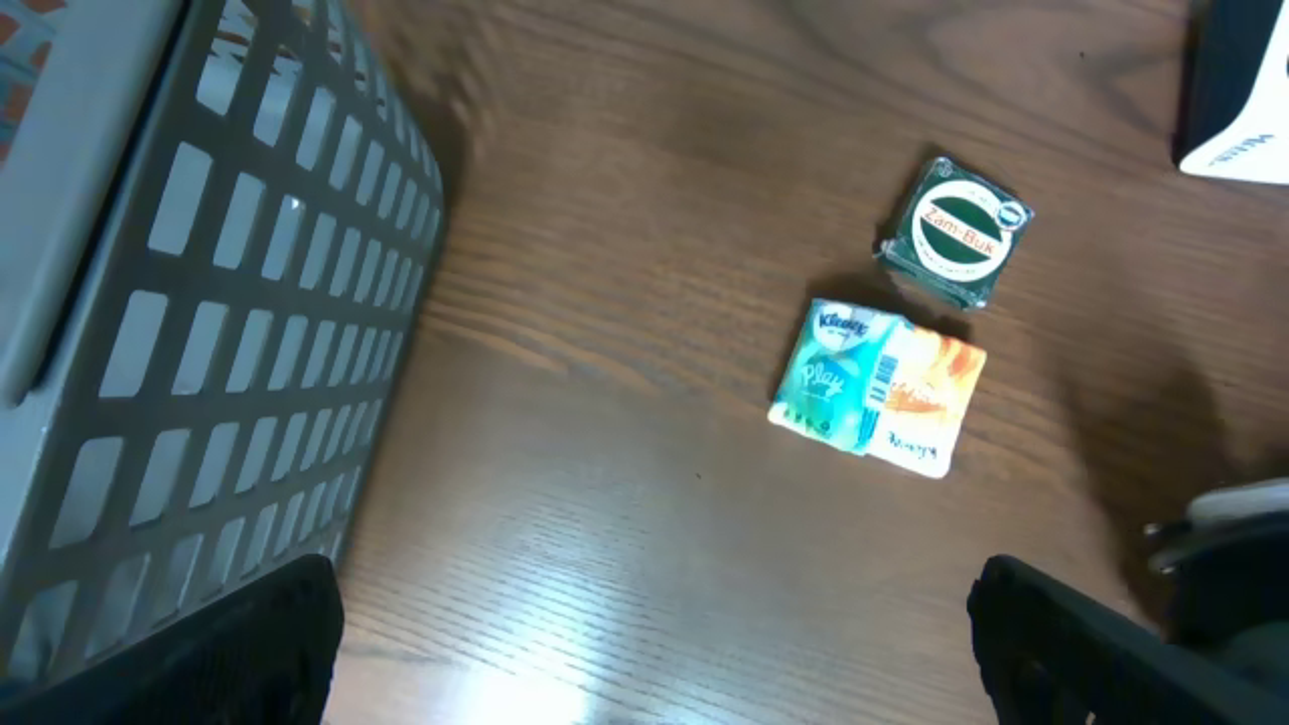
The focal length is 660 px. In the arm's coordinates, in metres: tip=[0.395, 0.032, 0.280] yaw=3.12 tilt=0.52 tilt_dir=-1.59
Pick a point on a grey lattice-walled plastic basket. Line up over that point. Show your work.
Grey lattice-walled plastic basket: pixel (222, 184)
Where the gripper would land: (648, 454)
Error right in the image: about -0.112 m
Error up in the image: about 0.085 m
Image right, in the arm's axes = (cos(yaw), sin(yaw)) = (cos(3.12), sin(3.12)) = (-1.000, 0.022)
Image up, in the arm's axes = (-sin(yaw), cos(yaw)) = (-0.022, -1.000)
Move = error right * image right + error up * image up = -0.112 * (-1.000, 0.022) + 0.085 * (-0.022, -1.000) = (0.110, -0.087) m
New position = tip + move = (0.395, 0.032) + (0.110, -0.087) = (0.505, -0.055) m
Distance to move = sqrt(0.110^2 + (-0.087)^2) = 0.140 m
Lined up before moving (within 0.02 m)? 0.140 >= 0.02, so no
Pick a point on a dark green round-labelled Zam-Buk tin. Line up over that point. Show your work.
Dark green round-labelled Zam-Buk tin: pixel (963, 220)
Where the gripper would land: (648, 454)
Error right in the image: about 0.172 m
Error up in the image: about 0.133 m
Image right, in the arm's axes = (cos(yaw), sin(yaw)) = (cos(3.12), sin(3.12)) = (-1.000, 0.022)
Image up, in the arm's axes = (-sin(yaw), cos(yaw)) = (-0.022, -1.000)
Move = error right * image right + error up * image up = 0.172 * (-1.000, 0.022) + 0.133 * (-0.022, -1.000) = (-0.175, -0.129) m
New position = tip + move = (0.395, 0.032) + (-0.175, -0.129) = (0.220, -0.097) m
Distance to move = sqrt((-0.175)^2 + (-0.129)^2) = 0.217 m
Lined up before moving (within 0.02 m)? 0.217 >= 0.02, so no
